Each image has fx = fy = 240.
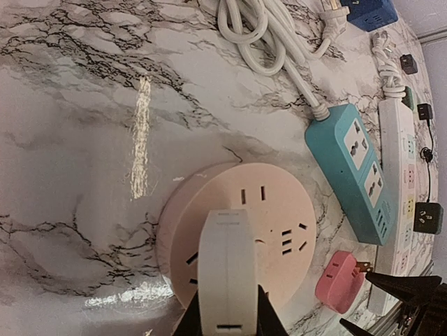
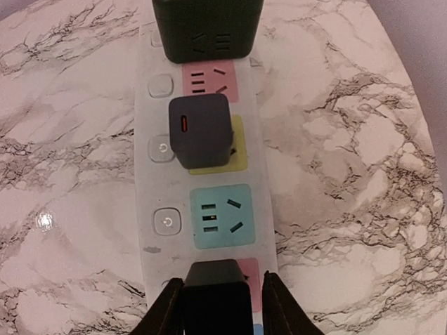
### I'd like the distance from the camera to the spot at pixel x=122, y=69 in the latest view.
18.1cm

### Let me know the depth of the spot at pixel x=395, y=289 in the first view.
17.6cm

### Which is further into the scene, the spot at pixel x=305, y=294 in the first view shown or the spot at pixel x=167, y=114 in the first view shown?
The spot at pixel x=305, y=294 in the first view shown

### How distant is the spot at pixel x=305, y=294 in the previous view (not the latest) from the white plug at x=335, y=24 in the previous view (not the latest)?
27.3cm

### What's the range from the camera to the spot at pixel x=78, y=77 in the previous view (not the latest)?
10.6cm

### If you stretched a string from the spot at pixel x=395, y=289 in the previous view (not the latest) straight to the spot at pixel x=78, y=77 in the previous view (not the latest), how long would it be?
31.2cm

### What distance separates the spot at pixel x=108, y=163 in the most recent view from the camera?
16.6cm

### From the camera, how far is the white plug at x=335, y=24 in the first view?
19.9cm

